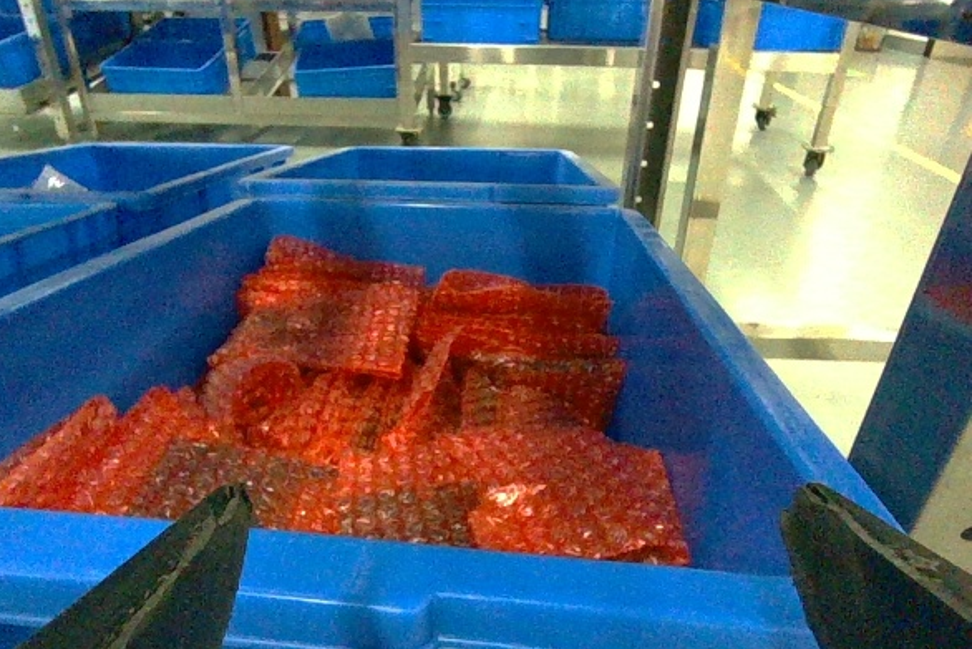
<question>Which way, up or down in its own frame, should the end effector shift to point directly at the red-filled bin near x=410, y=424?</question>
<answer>down</answer>
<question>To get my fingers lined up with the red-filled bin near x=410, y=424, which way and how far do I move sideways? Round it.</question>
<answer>left 0.03 m</answer>
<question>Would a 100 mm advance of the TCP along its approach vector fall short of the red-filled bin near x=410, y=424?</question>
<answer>yes</answer>
